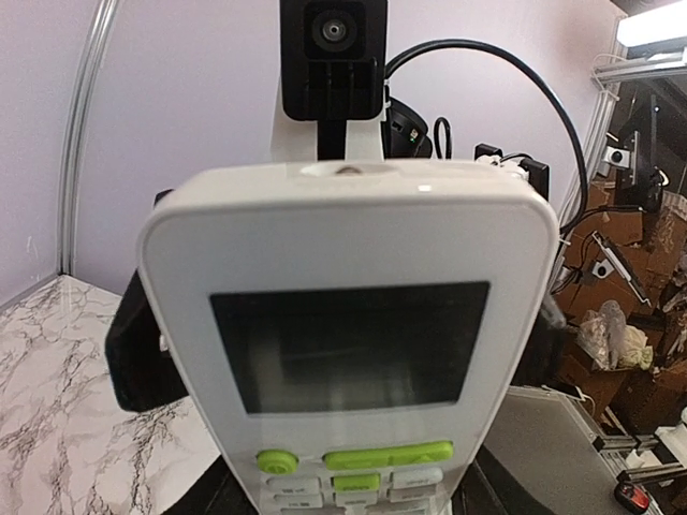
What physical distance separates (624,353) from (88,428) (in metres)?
2.24

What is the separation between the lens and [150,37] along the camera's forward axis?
535 millimetres

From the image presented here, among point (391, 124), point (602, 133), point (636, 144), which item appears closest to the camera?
point (391, 124)

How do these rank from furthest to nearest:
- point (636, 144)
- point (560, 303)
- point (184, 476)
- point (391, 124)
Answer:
point (560, 303) > point (636, 144) > point (184, 476) > point (391, 124)

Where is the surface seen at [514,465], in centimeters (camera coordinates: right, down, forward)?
(28.3, 34.4, 51.5)

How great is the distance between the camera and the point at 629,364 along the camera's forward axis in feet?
5.19

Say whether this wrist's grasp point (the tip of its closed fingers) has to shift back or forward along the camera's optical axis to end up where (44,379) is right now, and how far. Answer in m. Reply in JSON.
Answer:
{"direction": "forward", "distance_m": 0.281}

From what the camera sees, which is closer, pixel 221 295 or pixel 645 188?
pixel 221 295

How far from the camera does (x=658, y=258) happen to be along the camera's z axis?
80.43 inches

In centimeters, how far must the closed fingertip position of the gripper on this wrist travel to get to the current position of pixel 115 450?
41.4

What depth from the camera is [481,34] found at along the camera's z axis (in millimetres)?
542

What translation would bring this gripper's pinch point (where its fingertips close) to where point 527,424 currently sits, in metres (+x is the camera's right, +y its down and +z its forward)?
(0.365, 0.275, 0.546)

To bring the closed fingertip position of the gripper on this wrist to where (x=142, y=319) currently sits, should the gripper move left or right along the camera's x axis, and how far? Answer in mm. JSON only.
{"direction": "left", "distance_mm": 37}

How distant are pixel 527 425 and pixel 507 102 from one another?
2.095ft

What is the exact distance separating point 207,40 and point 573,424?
1.10 m

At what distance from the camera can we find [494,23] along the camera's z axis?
533 mm

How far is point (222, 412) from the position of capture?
56mm

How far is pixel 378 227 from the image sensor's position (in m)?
0.04

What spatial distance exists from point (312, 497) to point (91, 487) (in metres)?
0.39

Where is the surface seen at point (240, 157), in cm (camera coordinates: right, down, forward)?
(-19.9, -19.6, 62.0)

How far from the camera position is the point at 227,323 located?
46 millimetres

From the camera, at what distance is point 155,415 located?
41.7cm

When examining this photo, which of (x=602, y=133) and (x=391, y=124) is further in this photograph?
(x=602, y=133)

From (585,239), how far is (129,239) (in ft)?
3.27

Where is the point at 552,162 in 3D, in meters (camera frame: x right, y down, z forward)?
(0.402, -0.204, 0.626)

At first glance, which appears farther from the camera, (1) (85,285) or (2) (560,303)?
(2) (560,303)

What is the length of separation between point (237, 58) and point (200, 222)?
2.181 ft
